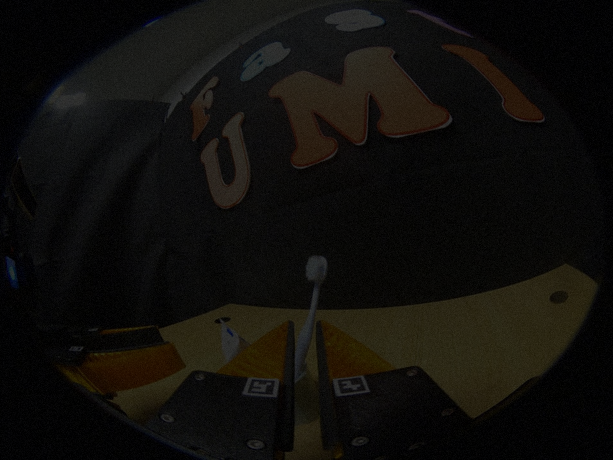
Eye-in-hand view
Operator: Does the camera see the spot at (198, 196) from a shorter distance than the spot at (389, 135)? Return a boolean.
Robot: false
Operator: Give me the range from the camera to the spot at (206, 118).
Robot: 24.9 inches
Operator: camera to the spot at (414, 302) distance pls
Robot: 14.8 inches
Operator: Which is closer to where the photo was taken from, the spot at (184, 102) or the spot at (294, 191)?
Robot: the spot at (294, 191)
